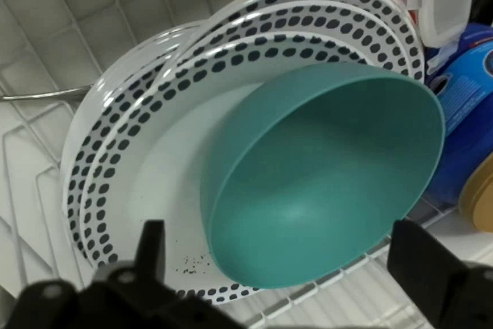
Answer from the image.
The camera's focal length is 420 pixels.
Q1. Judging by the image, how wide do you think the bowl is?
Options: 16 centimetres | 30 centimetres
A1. 16 centimetres

